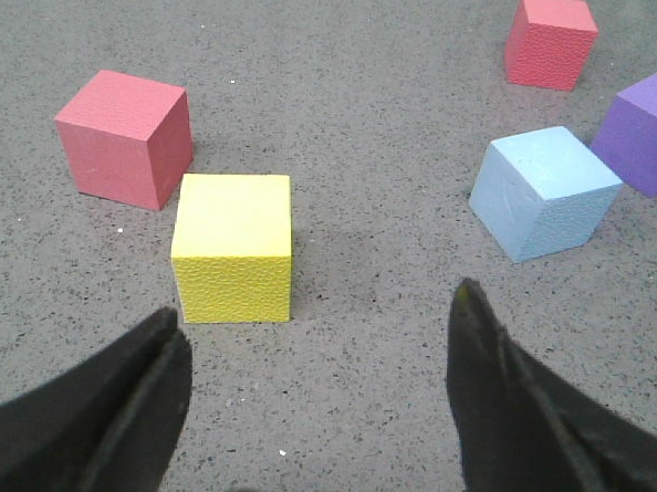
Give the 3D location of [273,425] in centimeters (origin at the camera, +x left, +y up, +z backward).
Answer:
(2.8, -9.0, -27.8)

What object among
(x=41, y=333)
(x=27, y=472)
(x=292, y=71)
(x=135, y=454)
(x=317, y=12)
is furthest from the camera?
(x=317, y=12)

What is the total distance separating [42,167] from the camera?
15.44 inches

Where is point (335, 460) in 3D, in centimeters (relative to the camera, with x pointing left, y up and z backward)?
(-0.4, -10.4, -26.9)

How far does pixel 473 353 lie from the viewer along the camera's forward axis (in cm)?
10.2

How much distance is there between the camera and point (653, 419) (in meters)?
0.294

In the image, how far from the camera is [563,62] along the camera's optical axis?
488 millimetres

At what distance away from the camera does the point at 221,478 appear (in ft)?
0.853

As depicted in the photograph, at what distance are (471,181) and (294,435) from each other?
0.775 feet

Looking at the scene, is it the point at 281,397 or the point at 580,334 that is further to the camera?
the point at 580,334

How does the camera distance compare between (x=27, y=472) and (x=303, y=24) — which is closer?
(x=27, y=472)

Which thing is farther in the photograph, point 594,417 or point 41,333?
point 41,333

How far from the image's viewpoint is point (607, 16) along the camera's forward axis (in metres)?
0.627

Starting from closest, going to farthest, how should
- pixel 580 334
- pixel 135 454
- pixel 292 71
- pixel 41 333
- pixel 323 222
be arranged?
pixel 135 454 < pixel 41 333 < pixel 580 334 < pixel 323 222 < pixel 292 71

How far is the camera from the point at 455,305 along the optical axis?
0.368 ft

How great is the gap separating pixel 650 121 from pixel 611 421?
15.10 inches

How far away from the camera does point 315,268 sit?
0.347 m

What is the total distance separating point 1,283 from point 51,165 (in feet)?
0.353

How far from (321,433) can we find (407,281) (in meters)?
0.113

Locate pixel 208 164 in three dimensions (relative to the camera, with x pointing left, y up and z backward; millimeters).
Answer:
(90, 62, -407)

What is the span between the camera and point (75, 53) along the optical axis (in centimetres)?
49.7

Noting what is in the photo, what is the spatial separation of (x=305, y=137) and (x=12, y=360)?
0.255m

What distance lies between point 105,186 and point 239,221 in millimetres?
131
